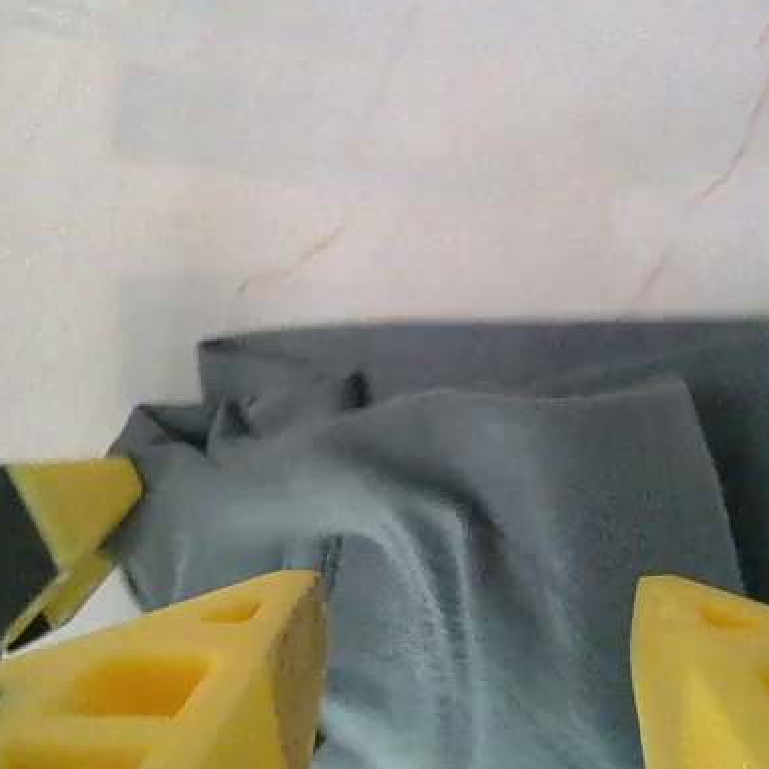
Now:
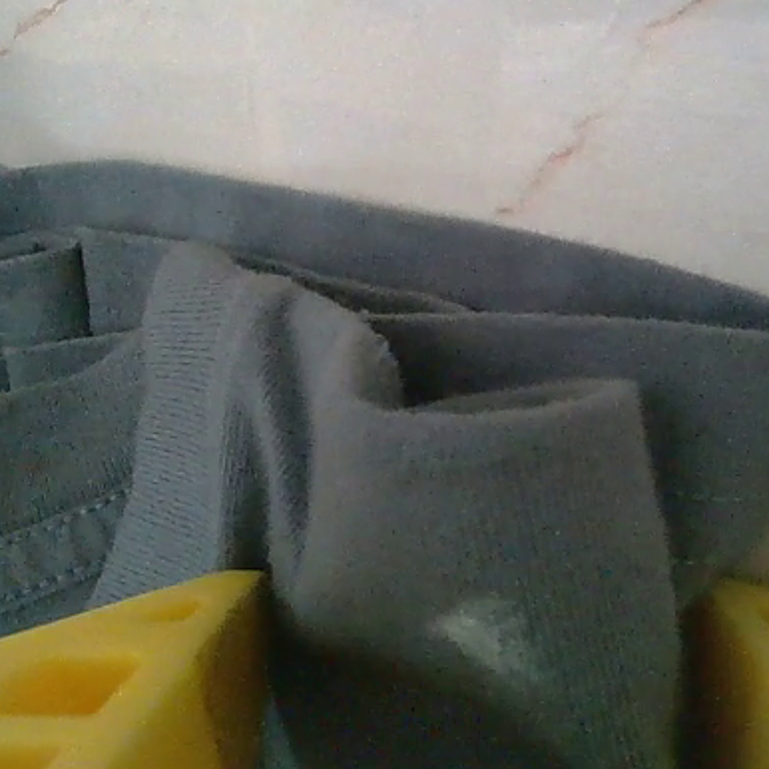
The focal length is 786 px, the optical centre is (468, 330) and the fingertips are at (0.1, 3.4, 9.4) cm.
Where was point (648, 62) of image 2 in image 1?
[703, 207]
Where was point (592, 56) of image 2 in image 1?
[667, 210]
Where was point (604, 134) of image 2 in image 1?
[682, 253]
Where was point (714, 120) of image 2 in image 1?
[748, 232]
